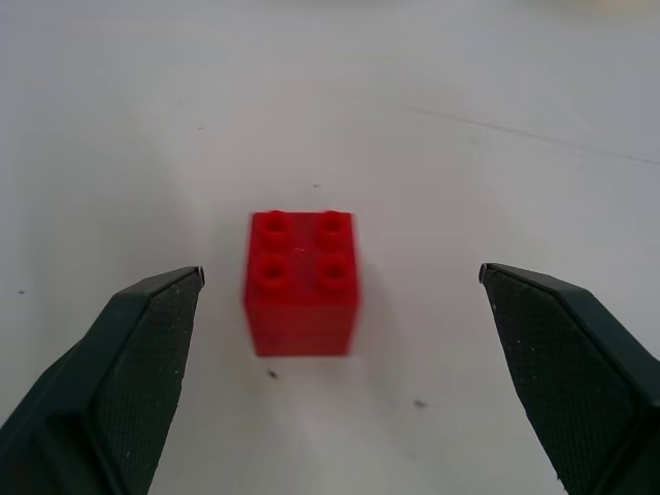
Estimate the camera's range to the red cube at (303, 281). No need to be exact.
~11 cm.
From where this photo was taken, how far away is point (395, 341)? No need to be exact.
~14 cm.
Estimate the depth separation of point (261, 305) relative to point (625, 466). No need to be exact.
~5 cm.
